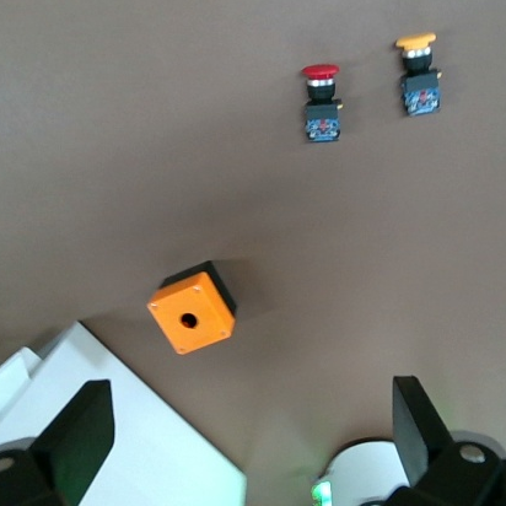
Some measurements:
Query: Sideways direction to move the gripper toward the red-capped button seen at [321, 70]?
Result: right
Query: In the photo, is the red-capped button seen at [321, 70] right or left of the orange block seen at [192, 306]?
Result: right
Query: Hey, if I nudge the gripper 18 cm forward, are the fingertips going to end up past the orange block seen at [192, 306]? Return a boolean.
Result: false
